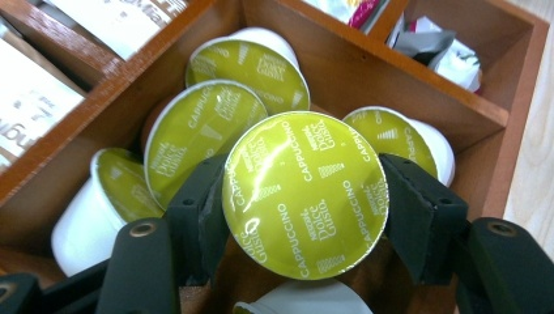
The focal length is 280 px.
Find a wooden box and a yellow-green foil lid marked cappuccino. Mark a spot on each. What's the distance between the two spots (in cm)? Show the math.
Wooden box: pixel (358, 73), depth ~ 12.1 cm
Yellow-green foil lid marked cappuccino: pixel (200, 124), depth ~ 9.4 cm
Gap in the image plane ~ 6.5 cm
Depth gap = 12.1 - 9.4 = 2.7 cm
Total distance = sqrt(gap in the image plane**2 + depth gap**2) = sqrt(6.5**2 + 2.7**2) = 7.0 cm
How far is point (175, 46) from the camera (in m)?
0.102
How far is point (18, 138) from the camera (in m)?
0.097
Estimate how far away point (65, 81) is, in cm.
10.7
